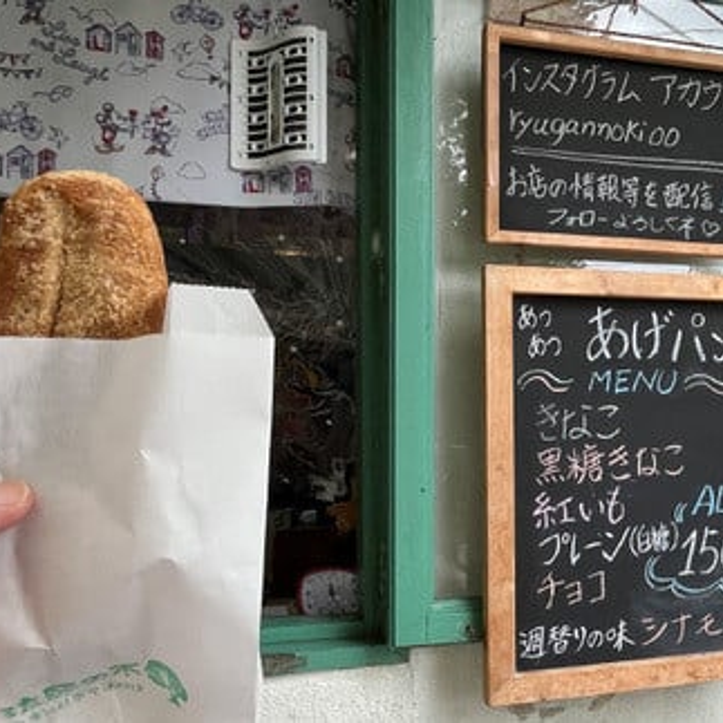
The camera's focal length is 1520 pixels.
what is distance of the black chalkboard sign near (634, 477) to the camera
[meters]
The camera is separated from the black chalkboard sign near (634, 477) by 2.08 meters.
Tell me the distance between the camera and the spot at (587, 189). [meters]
In this image, the depth of the spot at (587, 189) is roughly 2.07 meters.
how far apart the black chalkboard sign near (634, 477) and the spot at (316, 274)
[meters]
The actual distance between the black chalkboard sign near (634, 477) and the spot at (316, 274) is close to 0.52 meters.
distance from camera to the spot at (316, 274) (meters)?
The distance between the camera and the spot at (316, 274) comes out to 2.00 meters.
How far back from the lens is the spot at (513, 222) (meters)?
In camera coordinates, the spot at (513, 222) has a depth of 2.02 meters.
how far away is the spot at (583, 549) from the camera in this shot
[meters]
In this image, the depth of the spot at (583, 549) is roughly 2.05 meters.
